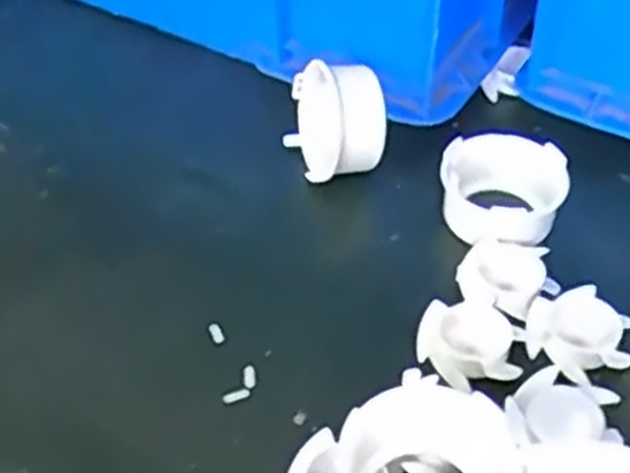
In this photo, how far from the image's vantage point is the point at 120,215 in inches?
15.95

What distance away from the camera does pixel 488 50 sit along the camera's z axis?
17.90 inches

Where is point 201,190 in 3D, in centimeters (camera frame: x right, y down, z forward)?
(-5.3, -2.2, 40.6)

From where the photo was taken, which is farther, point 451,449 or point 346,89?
point 346,89

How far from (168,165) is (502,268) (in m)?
0.168

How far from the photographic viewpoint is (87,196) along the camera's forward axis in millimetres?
408

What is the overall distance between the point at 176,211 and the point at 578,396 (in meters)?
0.195

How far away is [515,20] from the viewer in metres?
0.457

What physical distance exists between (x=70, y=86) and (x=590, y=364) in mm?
304

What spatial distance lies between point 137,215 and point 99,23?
0.173 meters

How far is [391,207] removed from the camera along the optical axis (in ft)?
1.302

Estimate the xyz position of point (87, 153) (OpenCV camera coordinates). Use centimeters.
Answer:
(-10.9, -4.0, 42.2)

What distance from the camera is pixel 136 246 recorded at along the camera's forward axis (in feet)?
1.302

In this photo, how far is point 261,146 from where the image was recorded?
42.8 centimetres

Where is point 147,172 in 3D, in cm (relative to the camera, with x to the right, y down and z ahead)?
(-8.0, -3.1, 41.6)

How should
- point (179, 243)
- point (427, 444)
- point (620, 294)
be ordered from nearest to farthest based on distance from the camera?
point (427, 444) < point (620, 294) < point (179, 243)

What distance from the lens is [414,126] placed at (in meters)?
0.416

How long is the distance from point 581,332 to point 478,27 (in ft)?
0.621

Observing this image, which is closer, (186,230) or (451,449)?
(451,449)

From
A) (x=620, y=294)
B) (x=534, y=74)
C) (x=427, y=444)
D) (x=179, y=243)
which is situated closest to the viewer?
(x=427, y=444)

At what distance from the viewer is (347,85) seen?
1.242ft

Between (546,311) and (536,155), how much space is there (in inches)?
3.08

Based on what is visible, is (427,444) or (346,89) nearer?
(427,444)
